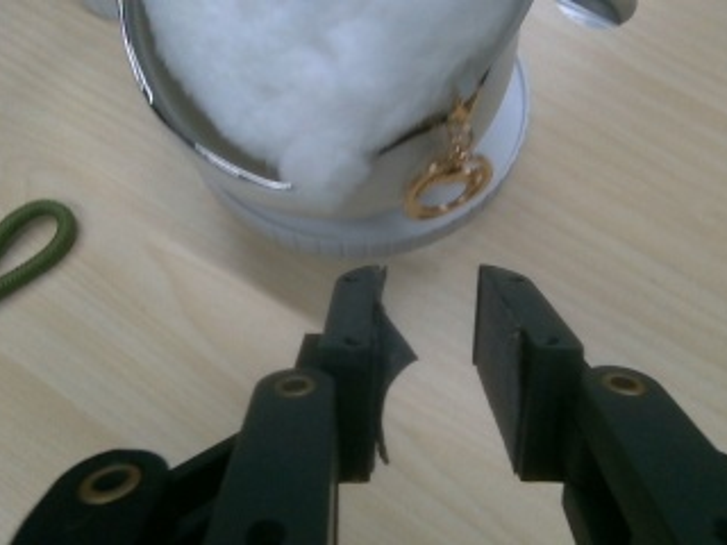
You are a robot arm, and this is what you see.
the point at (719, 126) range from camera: 0.250m
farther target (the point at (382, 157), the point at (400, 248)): The point at (400, 248)
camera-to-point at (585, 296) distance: 0.219m
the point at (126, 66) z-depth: 0.254m
